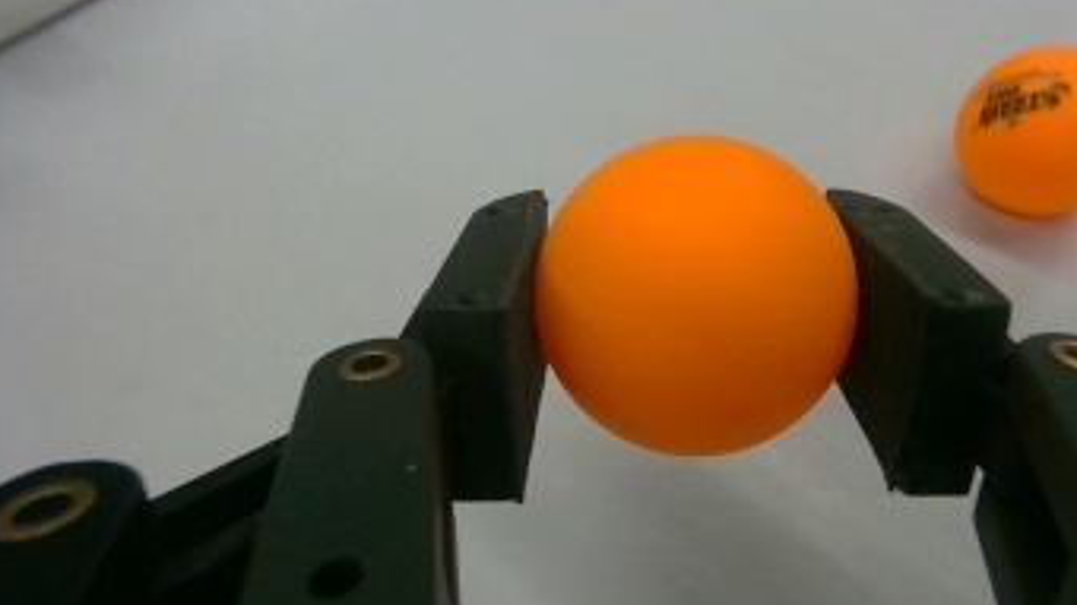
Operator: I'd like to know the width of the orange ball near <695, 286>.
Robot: 3.9 centimeters
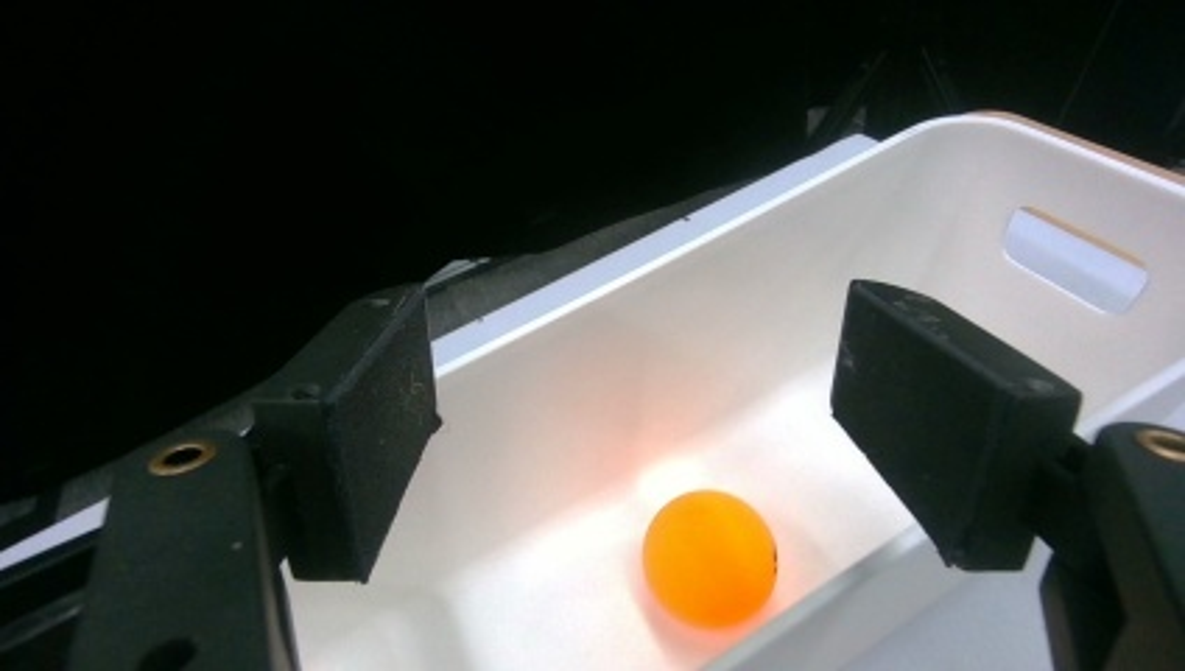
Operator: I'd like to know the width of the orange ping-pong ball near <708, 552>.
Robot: 3.9 centimeters
